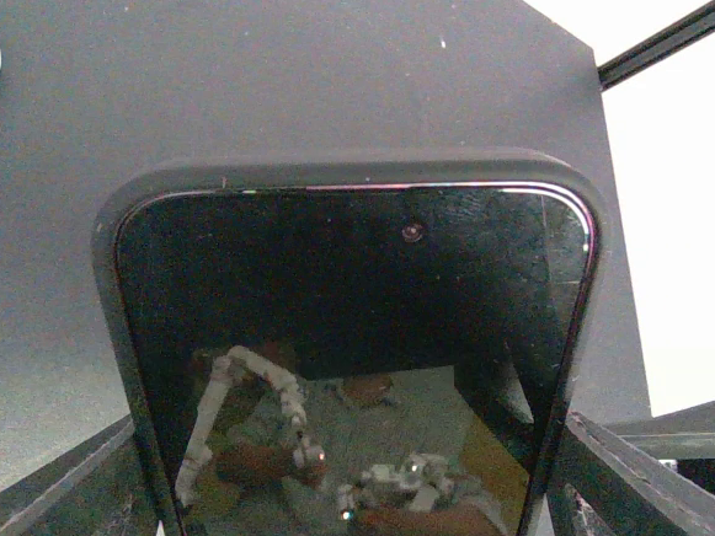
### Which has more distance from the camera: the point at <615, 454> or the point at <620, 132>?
the point at <620, 132>

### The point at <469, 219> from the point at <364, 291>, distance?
1.8 centimetres

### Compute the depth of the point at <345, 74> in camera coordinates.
41.8 centimetres

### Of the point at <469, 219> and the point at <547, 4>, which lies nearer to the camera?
the point at <469, 219>

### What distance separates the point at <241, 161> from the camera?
6.5 centimetres

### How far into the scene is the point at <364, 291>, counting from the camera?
7.1 centimetres

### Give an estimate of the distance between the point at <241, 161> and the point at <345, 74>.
38.4 centimetres

